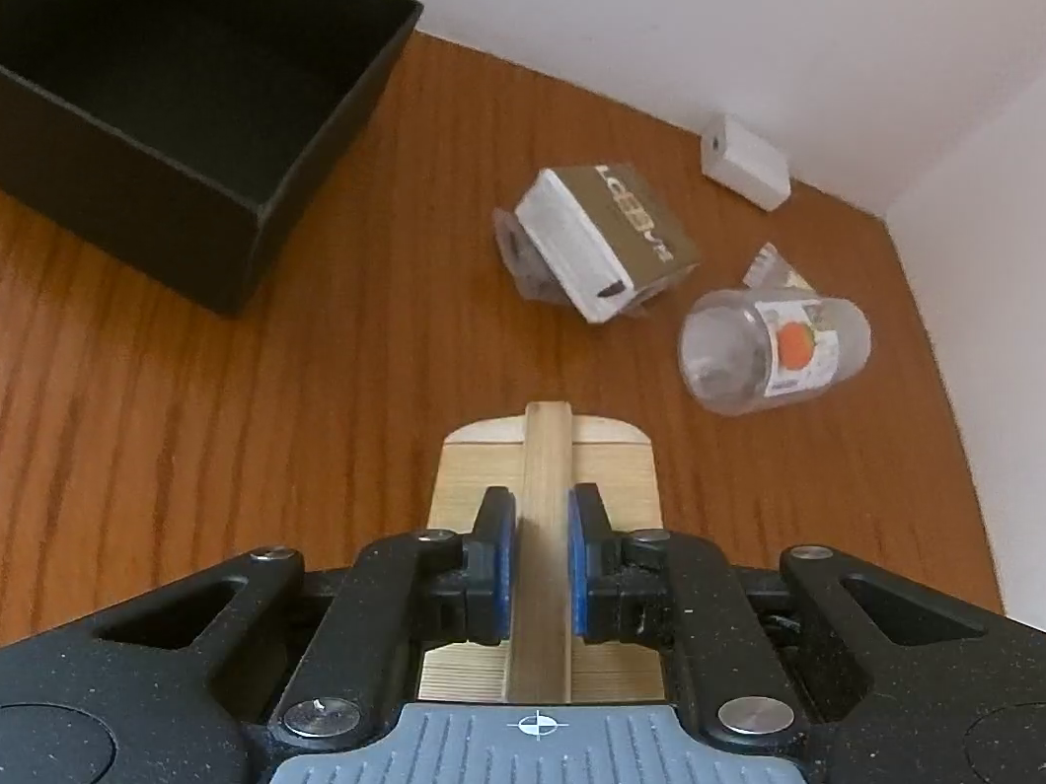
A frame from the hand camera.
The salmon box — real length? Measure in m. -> not in this picture
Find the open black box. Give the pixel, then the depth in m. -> 181,83, 0.255m
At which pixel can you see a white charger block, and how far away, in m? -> 748,162, 0.388m
